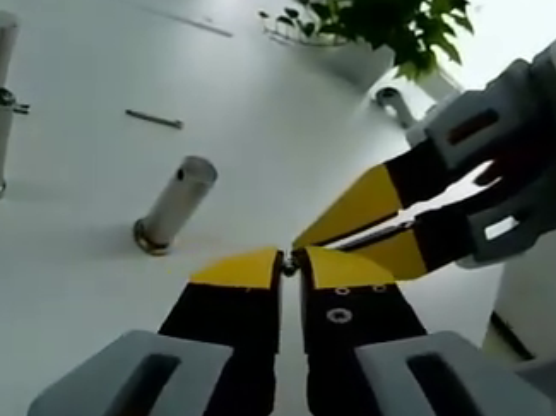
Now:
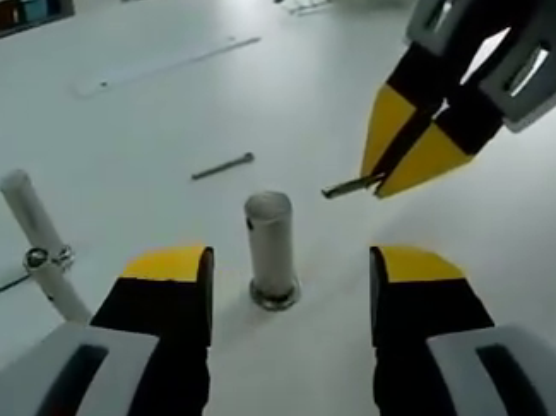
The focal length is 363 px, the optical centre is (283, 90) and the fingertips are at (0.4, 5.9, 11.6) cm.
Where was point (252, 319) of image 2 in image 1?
[126, 248]
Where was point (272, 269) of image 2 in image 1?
[169, 220]
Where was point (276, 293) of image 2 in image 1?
[155, 239]
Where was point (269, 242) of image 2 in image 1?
[187, 196]
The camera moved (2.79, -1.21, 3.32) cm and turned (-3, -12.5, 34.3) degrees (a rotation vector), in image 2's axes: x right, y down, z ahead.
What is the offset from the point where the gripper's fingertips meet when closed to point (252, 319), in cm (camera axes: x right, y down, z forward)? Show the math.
In image 1: (126, 248)
Lens distortion: large, but it has little effect on this depth
Corrected for the turn = (126, 248) rotated by (3, 12.5, -34.3) degrees = (312, 256)
Disparity in y = 256 − 319 = -63 px
Pixels from centre = 256 − 90 = 166 px
Depth = (focal length × move down − pixels from centre × move ahead) ÷ disparity = (363 × (-1.21) − 166 × 3.32) ÷ (-63) = (-439.23 − 551.12) ÷ (-63) = -990.35 ÷ (-63) = 15.7 cm
Right of the camera ≈ -1.6 cm
Down from the camera ≈ 11.5 cm
From the fingertips = (right, down, depth) − fingertips = (-1.6, 11.5, 15.7) − (0.4, 5.9, 11.6) = (-2.0, 5.6, 4.1) cm
Between the fingers? no
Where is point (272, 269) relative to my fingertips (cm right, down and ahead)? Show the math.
In image 1: (169, 220)
Lens distortion: large, but it has little effect on this depth
Corrected for the turn = (169, 220) rotated by (3, 12.5, -34.3) degrees = (331, 215)
Disparity in x = 331 − 272 = 59 px
Pixels from centre = 331 − 283 = 48 px
Depth = (focal length × move right − pixels from centre × move ahead) ÷ disparity = (363 × 2.79 − 48 × 3.32) ÷ 59 = (1012.77 − 159.36) ÷ 59 = 853.41 ÷ 59 = 14.5 cm
Right of the camera ≈ -0.5 cm
Down from the camera ≈ 7.9 cm
From the fingertips = (right, down, depth) − fingertips = (-0.5, 7.9, 14.5) − (0.4, 5.9, 11.6) = (-0.9, 2.0, 2.9) cm
Between the fingers? no
